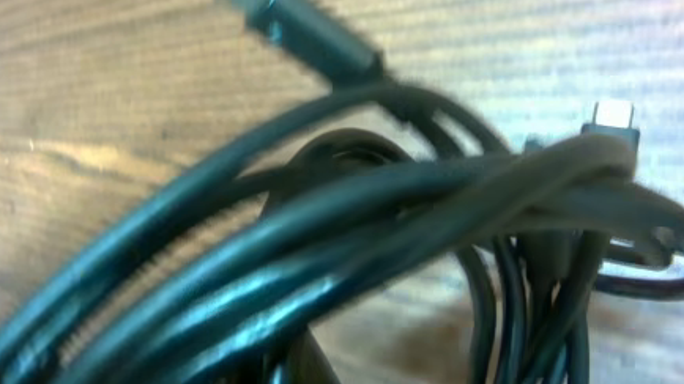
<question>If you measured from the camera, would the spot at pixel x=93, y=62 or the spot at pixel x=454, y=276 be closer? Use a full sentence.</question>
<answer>Of the spot at pixel x=93, y=62 and the spot at pixel x=454, y=276, the lower depth value goes to the spot at pixel x=454, y=276.</answer>
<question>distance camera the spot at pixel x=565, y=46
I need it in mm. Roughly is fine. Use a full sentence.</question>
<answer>The z-distance from the camera to the spot at pixel x=565, y=46 is 201mm.</answer>
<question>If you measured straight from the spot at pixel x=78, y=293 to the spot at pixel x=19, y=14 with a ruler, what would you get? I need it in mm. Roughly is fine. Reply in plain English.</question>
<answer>Straight-line distance, the spot at pixel x=78, y=293 to the spot at pixel x=19, y=14: 321mm.</answer>
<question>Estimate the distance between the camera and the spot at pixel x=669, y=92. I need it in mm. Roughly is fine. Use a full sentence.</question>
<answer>Measured from the camera, the spot at pixel x=669, y=92 is 188mm away.</answer>
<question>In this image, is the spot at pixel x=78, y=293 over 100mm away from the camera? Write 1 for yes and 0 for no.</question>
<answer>0</answer>
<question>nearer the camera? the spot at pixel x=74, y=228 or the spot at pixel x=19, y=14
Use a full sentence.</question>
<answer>Between the spot at pixel x=74, y=228 and the spot at pixel x=19, y=14, the lens is nearest to the spot at pixel x=74, y=228.</answer>
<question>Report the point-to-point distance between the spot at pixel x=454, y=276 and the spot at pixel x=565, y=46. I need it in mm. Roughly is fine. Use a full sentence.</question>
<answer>Between the spot at pixel x=454, y=276 and the spot at pixel x=565, y=46, the distance is 96mm.</answer>
